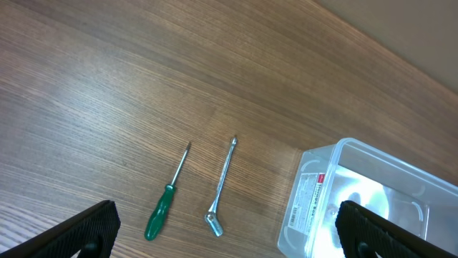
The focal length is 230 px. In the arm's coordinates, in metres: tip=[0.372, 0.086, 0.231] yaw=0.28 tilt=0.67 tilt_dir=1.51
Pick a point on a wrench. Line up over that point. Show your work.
Wrench: pixel (210, 218)
Spot straight below the gripper: (183, 181)
Gap right in the image ≈ 0.039 m
Gap up in the image ≈ -0.052 m
Image right, in the arm's axes = (cos(yaw), sin(yaw)) = (cos(0.28), sin(0.28)) = (0.961, 0.276)
Image up, in the arm's axes = (-sin(yaw), cos(yaw)) = (-0.276, 0.961)
Move = gap right * image right + gap up * image up = 0.039 * (0.961, 0.276) + (-0.052) * (-0.276, 0.961) = (0.052, -0.039) m
New position = tip + move = (0.372, 0.086) + (0.052, -0.039) = (0.424, 0.047) m
Distance to move = sqrt(0.052^2 + (-0.039)^2) = 0.065 m
Lined up to begin with (within 0.02 m)? 0.065 >= 0.02, so no
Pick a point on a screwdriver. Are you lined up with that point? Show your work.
Screwdriver: pixel (156, 221)
Spot straight below the gripper: (183, 181)
Gap right in the image ≈ -0.036 m
Gap up in the image ≈ -0.051 m
Image right, in the arm's axes = (cos(yaw), sin(yaw)) = (cos(0.28), sin(0.28)) = (0.961, 0.276)
Image up, in the arm's axes = (-sin(yaw), cos(yaw)) = (-0.276, 0.961)
Move = gap right * image right + gap up * image up = -0.036 * (0.961, 0.276) + (-0.051) * (-0.276, 0.961) = (-0.021, -0.059) m
New position = tip + move = (0.372, 0.086) + (-0.021, -0.059) = (0.351, 0.027) m
Distance to move = sqrt((-0.021)^2 + (-0.059)^2) = 0.063 m
Lined up (within 0.02 m)? 0.063 >= 0.02, so no
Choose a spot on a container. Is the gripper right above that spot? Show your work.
Container: pixel (347, 171)
Spot straight below the gripper: (183, 181)
Gap right in the image ≈ 0.280 m
Gap up in the image ≈ 0.013 m
Image right, in the arm's axes = (cos(yaw), sin(yaw)) = (cos(0.28), sin(0.28)) = (0.961, 0.276)
Image up, in the arm's axes = (-sin(yaw), cos(yaw)) = (-0.276, 0.961)
Move = gap right * image right + gap up * image up = 0.280 * (0.961, 0.276) + 0.013 * (-0.276, 0.961) = (0.265, 0.090) m
New position = tip + move = (0.372, 0.086) + (0.265, 0.090) = (0.637, 0.176) m
Distance to move = sqrt(0.265^2 + 0.090^2) = 0.280 m
Lined up (within 0.02 m)? 0.280 >= 0.02, so no
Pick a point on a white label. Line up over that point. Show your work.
White label: pixel (310, 181)
Spot straight below the gripper: (183, 181)
Gap right in the image ≈ 0.170 m
Gap up in the image ≈ 0.000 m
Image right, in the arm's axes = (cos(yaw), sin(yaw)) = (cos(0.28), sin(0.28)) = (0.961, 0.276)
Image up, in the arm's axes = (-sin(yaw), cos(yaw)) = (-0.276, 0.961)
Move = gap right * image right + gap up * image up = 0.170 * (0.961, 0.276) + 0.000 * (-0.276, 0.961) = (0.163, 0.047) m
New position = tip + move = (0.372, 0.086) + (0.163, 0.047) = (0.535, 0.133) m
Distance to move = sqrt(0.163^2 + 0.047^2) = 0.170 m
Lined up to begin with (within 0.02 m)? 0.170 >= 0.02, so no
